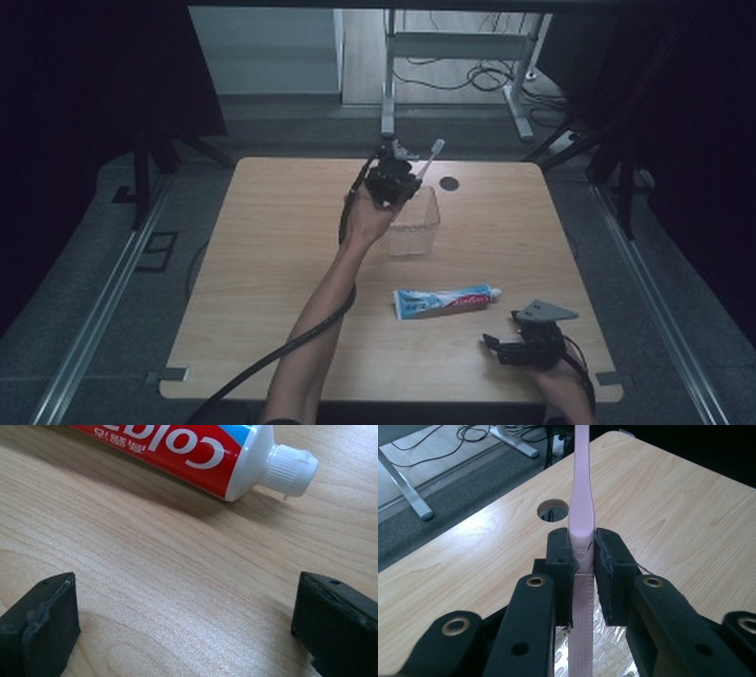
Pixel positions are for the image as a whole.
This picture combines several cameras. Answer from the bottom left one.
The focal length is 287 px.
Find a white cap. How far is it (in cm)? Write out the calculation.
Position in the image: (290, 470)
Edge pixels: (267, 465), (310, 480)
Span in the image = sqrt((310 - 267)**2 + (480 - 465)**2) = 46 px
Actual span ~ 1.7 cm
Distance from the camera = focal length * actual span / span in the image = 287 * 1.7 / 46 = 10.6 cm
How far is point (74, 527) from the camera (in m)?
0.128
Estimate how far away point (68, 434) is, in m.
0.158
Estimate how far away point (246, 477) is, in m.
0.111
